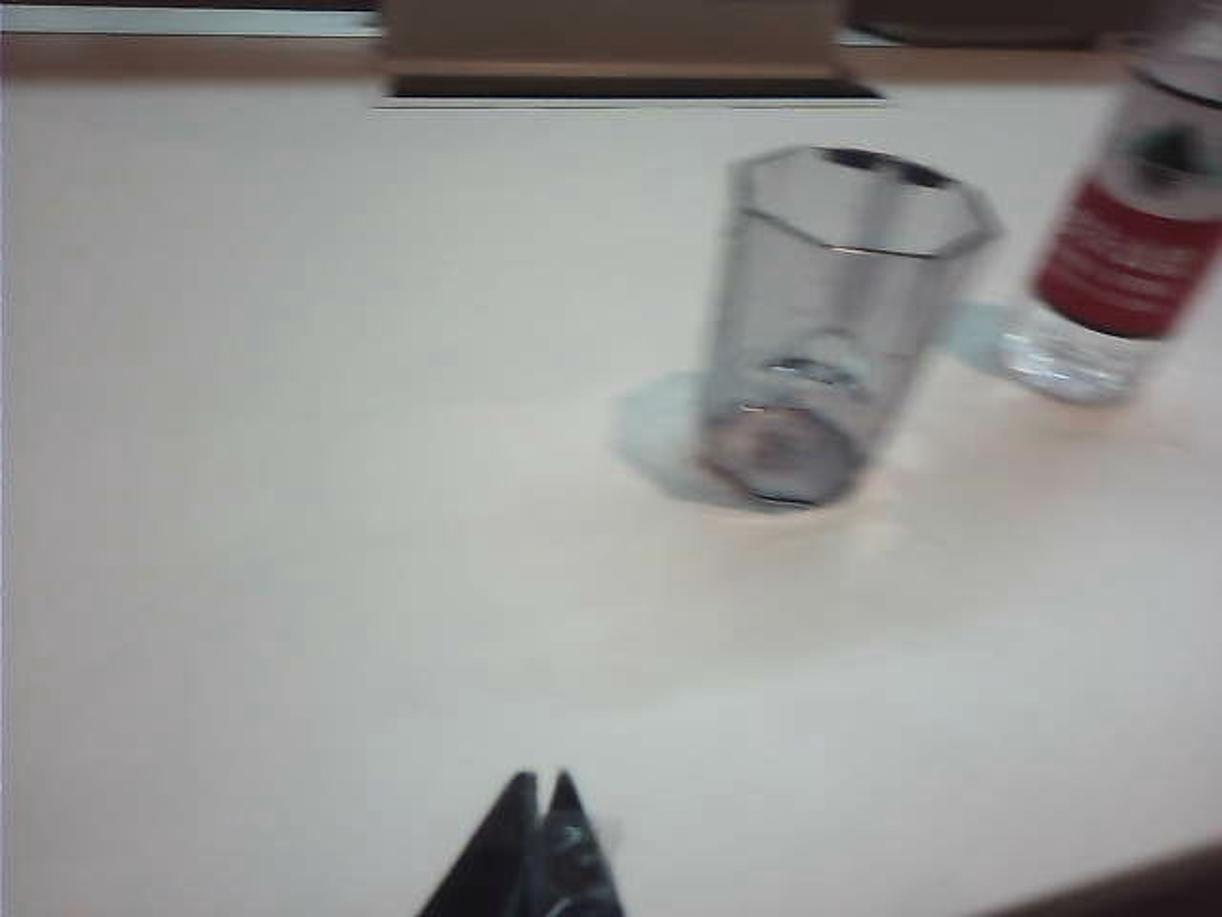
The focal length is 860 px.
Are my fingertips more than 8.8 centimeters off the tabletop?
yes
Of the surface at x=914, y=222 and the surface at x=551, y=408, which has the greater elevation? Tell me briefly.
Of the surface at x=914, y=222 and the surface at x=551, y=408, the surface at x=914, y=222 is higher.
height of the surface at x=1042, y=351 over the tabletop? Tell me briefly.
The surface at x=1042, y=351 is 1.8 centimeters above the tabletop.
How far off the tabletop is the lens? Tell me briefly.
The lens's height over the tabletop is 20.8 centimeters.
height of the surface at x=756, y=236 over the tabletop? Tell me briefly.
Measured up from the tabletop, the surface at x=756, y=236 is at 9.8 centimeters.
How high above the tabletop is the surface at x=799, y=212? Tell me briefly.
The surface at x=799, y=212 is 8.3 centimeters above the tabletop.
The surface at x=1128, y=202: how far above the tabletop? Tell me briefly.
Relative to the tabletop, the height of the surface at x=1128, y=202 is 8.7 centimeters.
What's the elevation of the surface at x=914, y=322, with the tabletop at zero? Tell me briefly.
The surface at x=914, y=322 is 7.9 centimeters above the tabletop.
